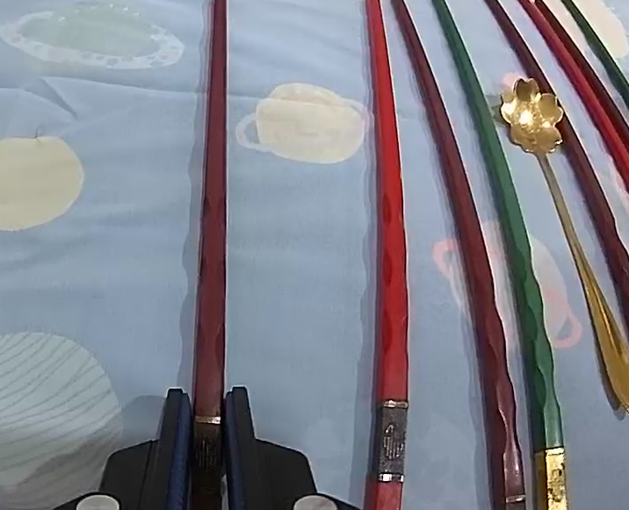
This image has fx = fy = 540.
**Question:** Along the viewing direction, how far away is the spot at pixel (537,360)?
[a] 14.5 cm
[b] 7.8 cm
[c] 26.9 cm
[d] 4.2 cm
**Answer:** a

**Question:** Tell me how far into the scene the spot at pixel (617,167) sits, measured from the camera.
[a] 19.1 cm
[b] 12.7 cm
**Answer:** a

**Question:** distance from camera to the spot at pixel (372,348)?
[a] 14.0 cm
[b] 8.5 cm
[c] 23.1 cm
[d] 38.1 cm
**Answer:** a

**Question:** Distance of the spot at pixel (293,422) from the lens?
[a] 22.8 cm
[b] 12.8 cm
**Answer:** b

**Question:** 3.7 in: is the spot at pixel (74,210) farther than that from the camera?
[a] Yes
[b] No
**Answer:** a

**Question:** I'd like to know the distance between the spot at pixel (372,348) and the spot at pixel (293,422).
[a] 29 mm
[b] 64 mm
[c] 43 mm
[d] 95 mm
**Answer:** a

